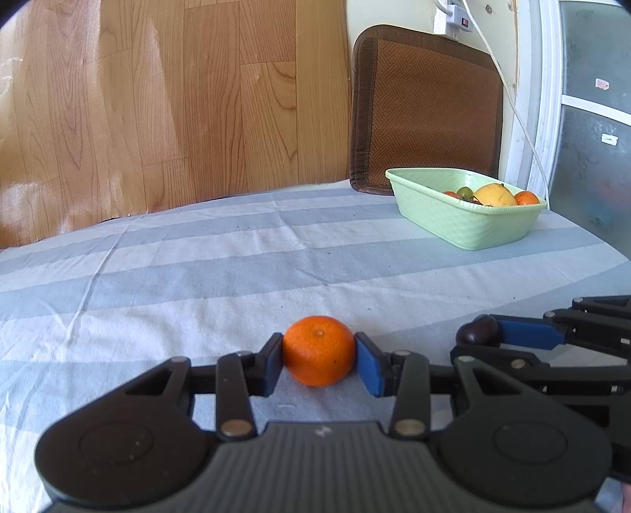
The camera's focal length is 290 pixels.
From where this photo was taken, how far away is the surface at column 190, row 285 (mm)? approximately 225 millimetres
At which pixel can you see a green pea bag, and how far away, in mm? not found
Give a pixel on the basket, and its distance along the optical axis in mm. column 465, row 225, 262 millimetres
